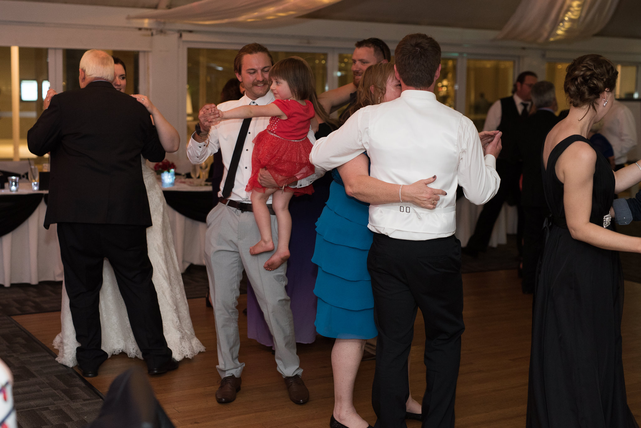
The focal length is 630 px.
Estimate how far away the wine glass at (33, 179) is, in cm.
539.1
